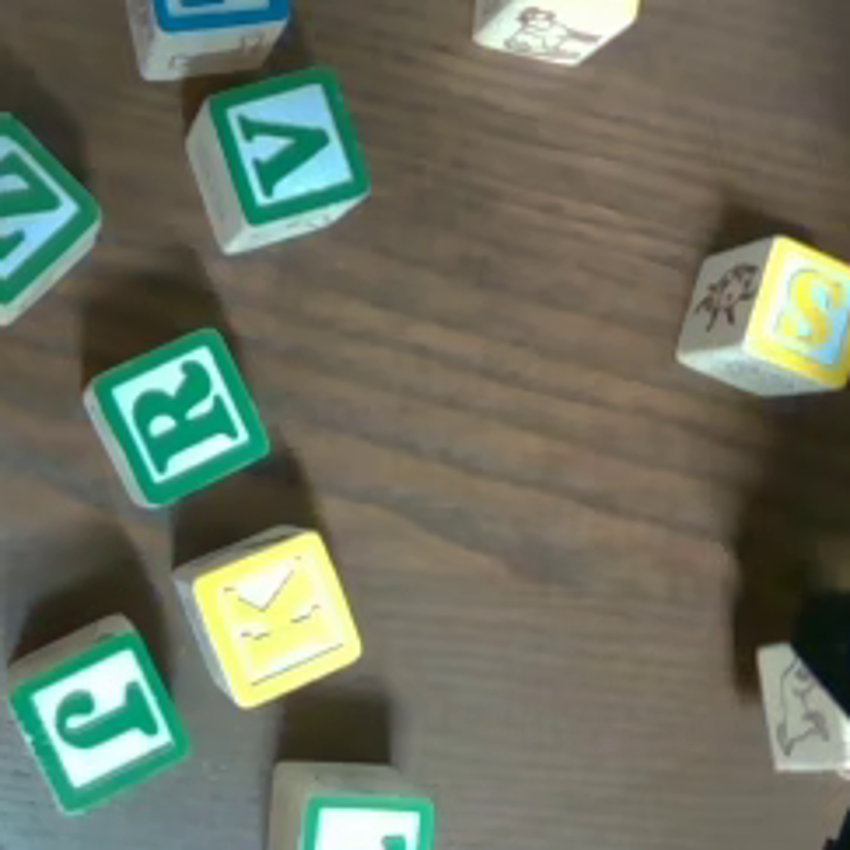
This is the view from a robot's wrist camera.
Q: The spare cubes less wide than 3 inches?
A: yes
